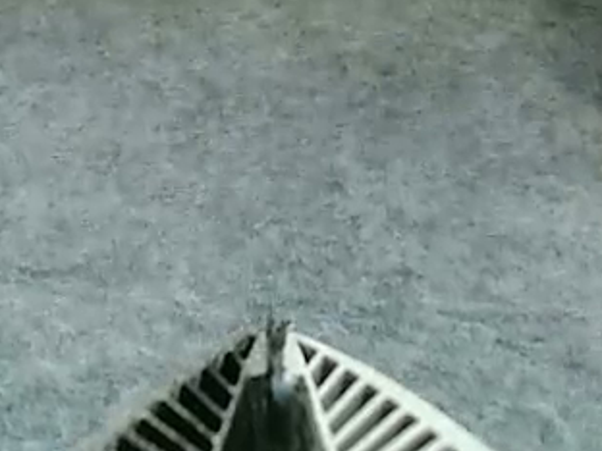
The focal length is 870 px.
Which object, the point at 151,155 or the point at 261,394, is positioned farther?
the point at 151,155

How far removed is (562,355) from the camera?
233mm

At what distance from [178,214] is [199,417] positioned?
16.5 cm

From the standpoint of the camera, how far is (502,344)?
0.236m

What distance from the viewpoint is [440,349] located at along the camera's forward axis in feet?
0.776

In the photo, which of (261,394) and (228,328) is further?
(228,328)

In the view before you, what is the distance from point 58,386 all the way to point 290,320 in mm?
65

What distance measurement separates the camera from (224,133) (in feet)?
0.963

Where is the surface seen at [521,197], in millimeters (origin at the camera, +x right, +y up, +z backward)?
(68, 9, -267)

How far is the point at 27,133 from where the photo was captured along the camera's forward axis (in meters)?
0.300

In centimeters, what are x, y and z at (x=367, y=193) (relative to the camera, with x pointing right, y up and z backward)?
(2.1, 1.0, -27.3)

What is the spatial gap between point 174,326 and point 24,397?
44 millimetres

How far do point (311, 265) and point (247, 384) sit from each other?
0.457 ft

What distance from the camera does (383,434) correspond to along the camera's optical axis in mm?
103

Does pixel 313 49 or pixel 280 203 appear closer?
pixel 280 203

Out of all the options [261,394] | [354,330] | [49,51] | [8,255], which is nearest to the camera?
[261,394]

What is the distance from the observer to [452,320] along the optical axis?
9.54 inches

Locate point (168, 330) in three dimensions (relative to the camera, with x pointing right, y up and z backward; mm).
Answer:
(-37, -30, -247)

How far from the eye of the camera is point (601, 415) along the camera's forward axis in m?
0.222

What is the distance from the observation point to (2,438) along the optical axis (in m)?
0.231

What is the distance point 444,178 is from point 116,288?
10.7cm

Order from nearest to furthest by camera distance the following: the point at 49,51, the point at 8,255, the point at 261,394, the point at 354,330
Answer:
the point at 261,394 < the point at 354,330 < the point at 8,255 < the point at 49,51

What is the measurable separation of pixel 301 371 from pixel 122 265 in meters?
0.155
